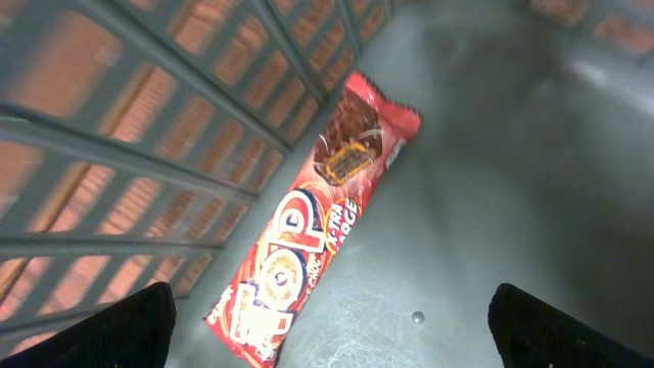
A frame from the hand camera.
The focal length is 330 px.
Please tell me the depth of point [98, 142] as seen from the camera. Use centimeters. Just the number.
10
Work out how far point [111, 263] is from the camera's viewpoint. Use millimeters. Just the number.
132
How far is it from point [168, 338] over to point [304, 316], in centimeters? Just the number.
11
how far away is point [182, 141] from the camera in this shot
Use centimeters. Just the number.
12
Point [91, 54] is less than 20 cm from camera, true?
Yes.
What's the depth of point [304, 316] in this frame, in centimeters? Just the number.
20
